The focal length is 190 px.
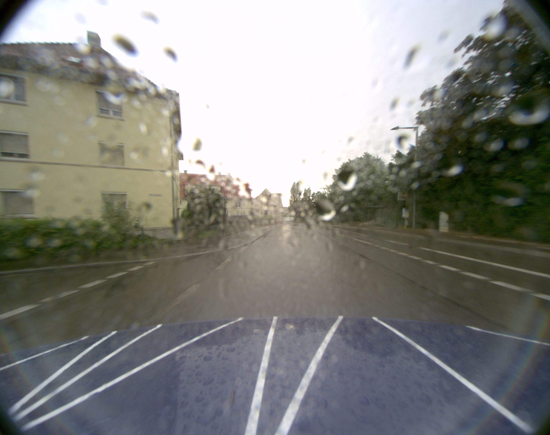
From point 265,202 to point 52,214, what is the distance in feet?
194

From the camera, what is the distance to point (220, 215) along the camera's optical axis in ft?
60.7

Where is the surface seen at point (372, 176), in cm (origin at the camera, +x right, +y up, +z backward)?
(1214, 543, -2439)

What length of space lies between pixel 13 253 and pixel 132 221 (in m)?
3.71

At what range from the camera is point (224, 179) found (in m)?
40.5

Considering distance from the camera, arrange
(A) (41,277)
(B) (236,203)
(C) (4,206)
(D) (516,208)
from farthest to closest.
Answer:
1. (B) (236,203)
2. (C) (4,206)
3. (D) (516,208)
4. (A) (41,277)

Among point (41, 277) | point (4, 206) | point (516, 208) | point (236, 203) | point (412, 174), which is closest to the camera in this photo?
point (41, 277)

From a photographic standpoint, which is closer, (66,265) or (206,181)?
(66,265)

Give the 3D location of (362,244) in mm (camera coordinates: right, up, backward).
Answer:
(4841, -1396, -10882)

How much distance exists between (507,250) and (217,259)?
11.6m

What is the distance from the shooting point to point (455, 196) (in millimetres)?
11584

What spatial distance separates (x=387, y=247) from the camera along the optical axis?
9.56m

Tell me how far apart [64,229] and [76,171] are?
4475 millimetres

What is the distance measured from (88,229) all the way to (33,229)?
1519 millimetres

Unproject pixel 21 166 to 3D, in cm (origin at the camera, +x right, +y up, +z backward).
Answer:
(-1248, 258, -946)

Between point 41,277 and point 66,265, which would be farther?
point 66,265

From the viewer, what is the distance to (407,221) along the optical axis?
1632 centimetres

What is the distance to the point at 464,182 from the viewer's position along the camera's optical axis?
11030 mm

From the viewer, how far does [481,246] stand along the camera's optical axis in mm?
8466

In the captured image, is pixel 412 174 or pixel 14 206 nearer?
pixel 14 206

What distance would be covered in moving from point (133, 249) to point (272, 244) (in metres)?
7.14

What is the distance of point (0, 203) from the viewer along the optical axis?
9.33 metres

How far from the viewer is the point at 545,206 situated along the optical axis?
710 centimetres
